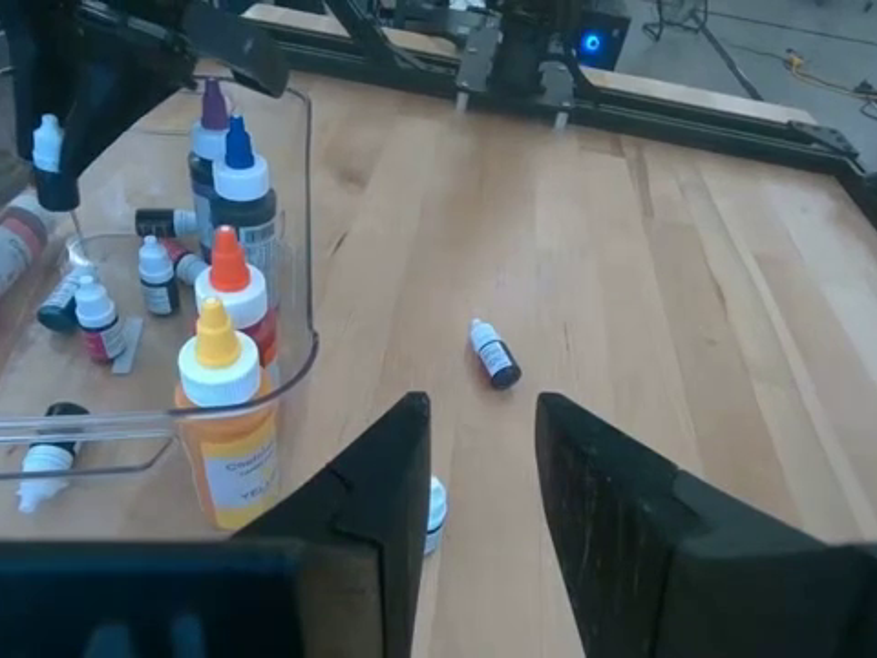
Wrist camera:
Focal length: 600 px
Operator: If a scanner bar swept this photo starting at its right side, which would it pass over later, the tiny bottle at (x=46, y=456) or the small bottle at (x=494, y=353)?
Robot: the tiny bottle
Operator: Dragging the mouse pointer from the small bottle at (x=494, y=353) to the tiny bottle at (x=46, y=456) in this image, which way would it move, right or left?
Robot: left
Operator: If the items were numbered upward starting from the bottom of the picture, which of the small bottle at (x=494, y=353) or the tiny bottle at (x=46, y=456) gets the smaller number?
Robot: the tiny bottle
